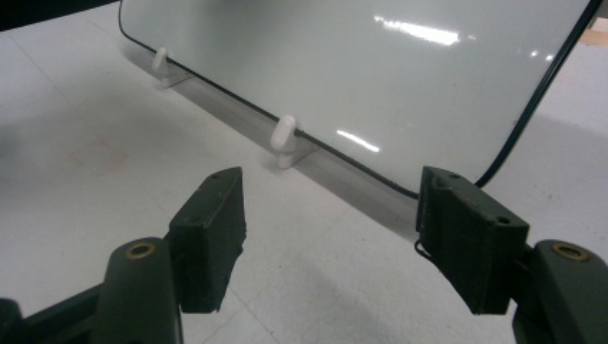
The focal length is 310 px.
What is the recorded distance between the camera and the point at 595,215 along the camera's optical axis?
0.552ft

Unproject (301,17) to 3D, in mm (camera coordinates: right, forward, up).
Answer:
(-1, 192, 96)

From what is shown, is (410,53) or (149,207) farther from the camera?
(149,207)

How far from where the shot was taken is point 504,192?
18.3 cm

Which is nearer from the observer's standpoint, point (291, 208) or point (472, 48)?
point (472, 48)

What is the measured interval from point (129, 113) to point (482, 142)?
26.9 centimetres

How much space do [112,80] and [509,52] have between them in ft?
1.113

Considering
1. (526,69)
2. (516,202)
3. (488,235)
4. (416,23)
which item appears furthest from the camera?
(516,202)

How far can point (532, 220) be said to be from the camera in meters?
0.169

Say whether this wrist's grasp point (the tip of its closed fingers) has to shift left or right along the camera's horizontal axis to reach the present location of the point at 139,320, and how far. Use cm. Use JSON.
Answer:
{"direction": "left", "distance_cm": 3.6}

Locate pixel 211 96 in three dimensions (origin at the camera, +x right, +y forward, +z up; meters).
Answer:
(-0.082, 0.280, 0.068)

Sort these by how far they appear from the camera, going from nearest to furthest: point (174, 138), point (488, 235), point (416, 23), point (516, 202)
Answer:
point (488, 235) < point (416, 23) < point (516, 202) < point (174, 138)

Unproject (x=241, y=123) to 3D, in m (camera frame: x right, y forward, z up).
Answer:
(-0.049, 0.248, 0.039)

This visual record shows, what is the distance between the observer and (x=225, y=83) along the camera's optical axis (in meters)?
0.233

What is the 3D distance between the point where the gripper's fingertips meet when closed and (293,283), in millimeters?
63

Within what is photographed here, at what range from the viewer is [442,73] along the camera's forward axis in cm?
14.5

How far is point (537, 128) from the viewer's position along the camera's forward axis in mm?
221

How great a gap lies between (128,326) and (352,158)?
0.454 ft

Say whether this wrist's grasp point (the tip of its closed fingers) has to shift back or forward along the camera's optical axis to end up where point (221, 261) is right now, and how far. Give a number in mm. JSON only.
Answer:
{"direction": "back", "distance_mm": 34}

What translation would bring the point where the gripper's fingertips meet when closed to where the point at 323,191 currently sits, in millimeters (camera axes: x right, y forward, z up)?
(4, 81, -3)

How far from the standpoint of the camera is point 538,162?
19.8 centimetres

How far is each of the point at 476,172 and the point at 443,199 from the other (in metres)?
0.067

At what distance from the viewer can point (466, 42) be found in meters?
0.139

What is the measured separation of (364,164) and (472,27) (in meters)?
0.079

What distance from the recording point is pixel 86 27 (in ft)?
1.393

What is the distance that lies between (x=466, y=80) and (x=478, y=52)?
1.3 cm

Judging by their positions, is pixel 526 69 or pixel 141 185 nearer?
pixel 526 69
